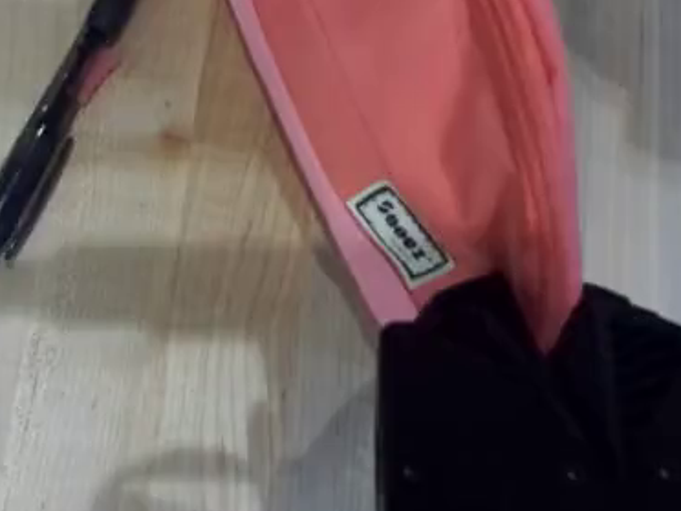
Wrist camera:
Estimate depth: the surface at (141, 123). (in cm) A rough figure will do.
about 25 cm
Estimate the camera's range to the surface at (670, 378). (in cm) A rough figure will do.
about 11 cm
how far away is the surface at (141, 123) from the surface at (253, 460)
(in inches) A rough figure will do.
about 5 in
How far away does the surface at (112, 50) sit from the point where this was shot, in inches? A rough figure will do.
about 10 in
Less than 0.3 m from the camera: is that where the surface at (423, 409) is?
yep
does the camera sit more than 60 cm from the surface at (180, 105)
nope
